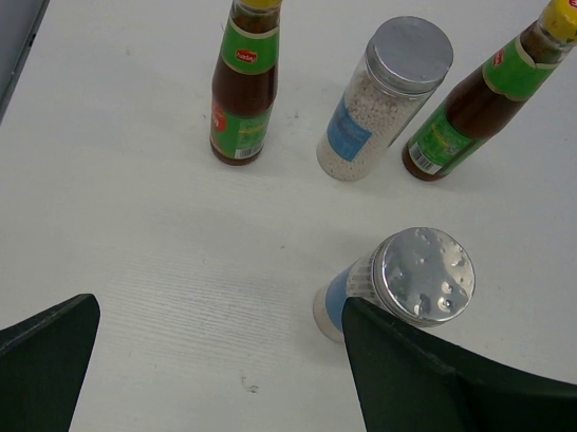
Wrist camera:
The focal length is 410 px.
Query: How far must the fingertips go to be at the yellow cap at 553,22?
Result: 28 cm
